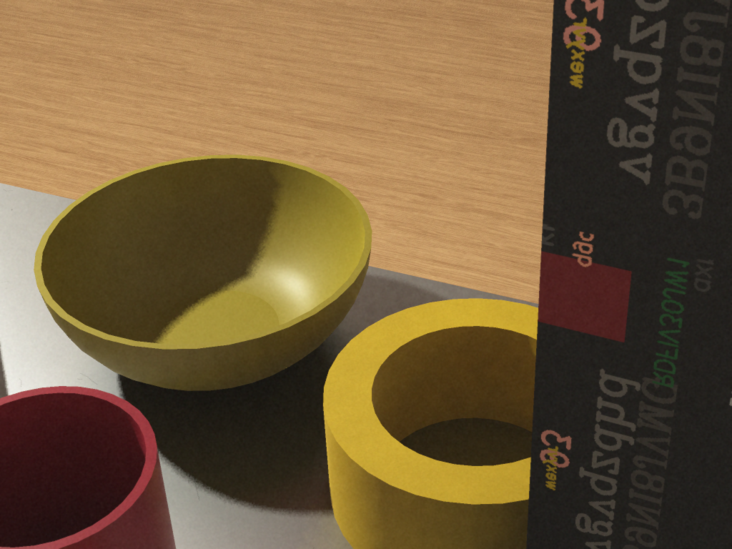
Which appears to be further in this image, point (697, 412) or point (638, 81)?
point (697, 412)

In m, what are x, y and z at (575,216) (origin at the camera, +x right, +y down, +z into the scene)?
(0.049, -0.014, 0.302)

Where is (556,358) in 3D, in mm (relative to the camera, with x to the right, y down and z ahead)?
(49, 21, 329)

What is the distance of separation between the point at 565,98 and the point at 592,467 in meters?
0.110

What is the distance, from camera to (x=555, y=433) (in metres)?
0.344

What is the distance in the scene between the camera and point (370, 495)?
0.443 m

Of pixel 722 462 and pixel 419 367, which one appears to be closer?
pixel 722 462

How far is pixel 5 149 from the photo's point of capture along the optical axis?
2.552 m

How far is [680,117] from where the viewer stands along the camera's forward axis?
276 millimetres

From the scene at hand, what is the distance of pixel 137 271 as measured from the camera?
595 millimetres

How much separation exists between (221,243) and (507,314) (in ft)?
0.542

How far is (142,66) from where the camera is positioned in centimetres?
281.8

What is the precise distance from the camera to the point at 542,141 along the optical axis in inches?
98.19

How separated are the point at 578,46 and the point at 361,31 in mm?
2689

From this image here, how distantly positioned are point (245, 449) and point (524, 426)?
0.112 m

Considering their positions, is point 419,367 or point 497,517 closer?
point 497,517

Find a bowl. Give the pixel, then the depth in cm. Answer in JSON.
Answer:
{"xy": [205, 269], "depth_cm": 60.5}

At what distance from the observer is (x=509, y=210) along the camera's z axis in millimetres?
2307
